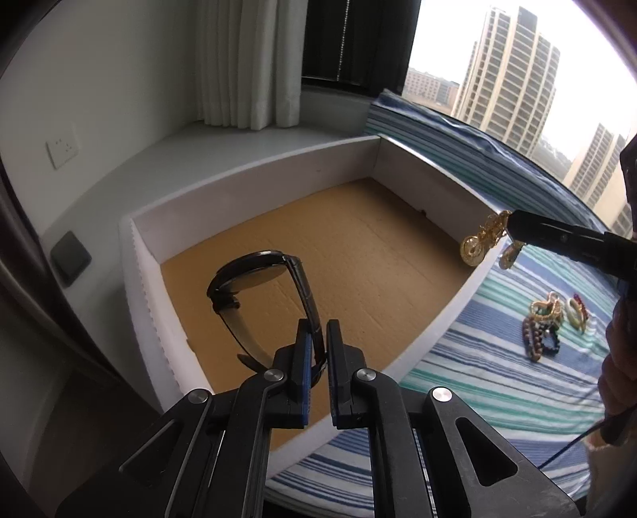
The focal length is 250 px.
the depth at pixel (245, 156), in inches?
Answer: About 20.7 inches.
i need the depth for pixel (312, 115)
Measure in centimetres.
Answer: About 65.0 centimetres.
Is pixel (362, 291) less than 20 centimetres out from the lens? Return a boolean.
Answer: False
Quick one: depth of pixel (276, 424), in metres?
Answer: About 0.067 metres.
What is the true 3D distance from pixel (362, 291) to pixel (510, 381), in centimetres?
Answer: About 26.0 centimetres.
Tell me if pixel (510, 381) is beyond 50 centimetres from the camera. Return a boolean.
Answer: False
